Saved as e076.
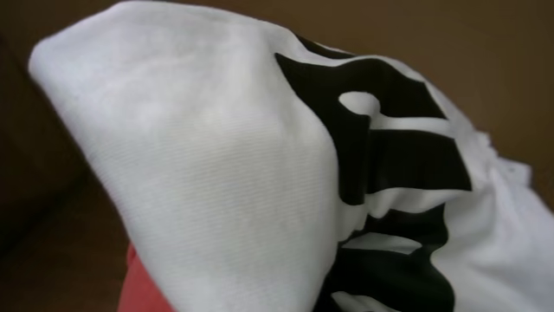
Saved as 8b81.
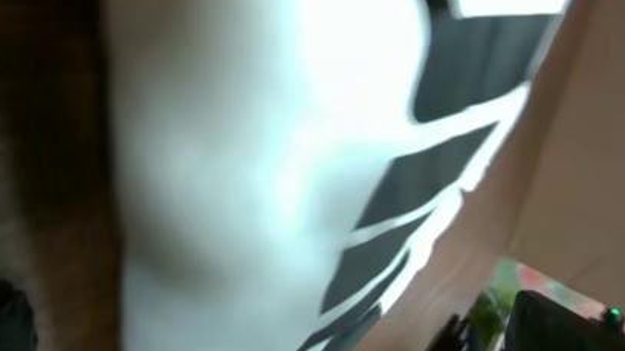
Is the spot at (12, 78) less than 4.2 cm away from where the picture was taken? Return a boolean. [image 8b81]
False
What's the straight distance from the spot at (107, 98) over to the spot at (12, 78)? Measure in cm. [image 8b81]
Approximately 1.9 cm
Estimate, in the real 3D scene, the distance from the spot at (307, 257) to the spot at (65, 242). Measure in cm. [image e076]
Approximately 34.1 cm
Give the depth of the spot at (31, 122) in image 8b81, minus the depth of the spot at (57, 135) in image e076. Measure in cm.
-23.7 cm
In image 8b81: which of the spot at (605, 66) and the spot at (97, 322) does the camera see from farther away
The spot at (605, 66)
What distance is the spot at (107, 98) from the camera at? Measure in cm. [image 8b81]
Approximately 9.3 cm
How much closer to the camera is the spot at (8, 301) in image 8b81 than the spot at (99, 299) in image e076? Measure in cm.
17.4 cm
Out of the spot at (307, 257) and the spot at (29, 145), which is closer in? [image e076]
The spot at (307, 257)
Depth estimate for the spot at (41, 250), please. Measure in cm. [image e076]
Approximately 29.5 cm
